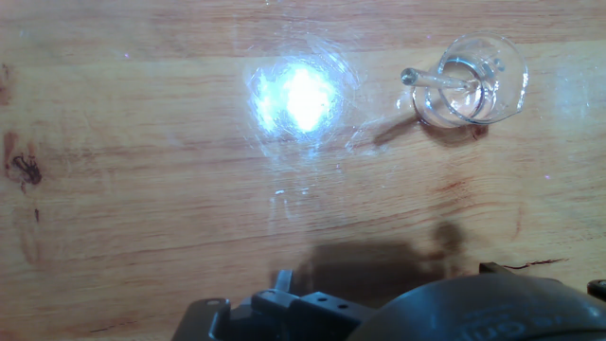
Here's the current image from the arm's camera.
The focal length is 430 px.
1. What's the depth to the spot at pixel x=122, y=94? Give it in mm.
425 millimeters
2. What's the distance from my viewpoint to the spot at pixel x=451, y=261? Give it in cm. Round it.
43 centimeters
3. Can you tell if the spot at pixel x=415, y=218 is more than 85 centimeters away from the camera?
No
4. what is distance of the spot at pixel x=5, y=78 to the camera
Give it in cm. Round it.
42 centimeters
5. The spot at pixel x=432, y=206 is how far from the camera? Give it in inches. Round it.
17 inches
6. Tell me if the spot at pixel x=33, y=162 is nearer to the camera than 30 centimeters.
No
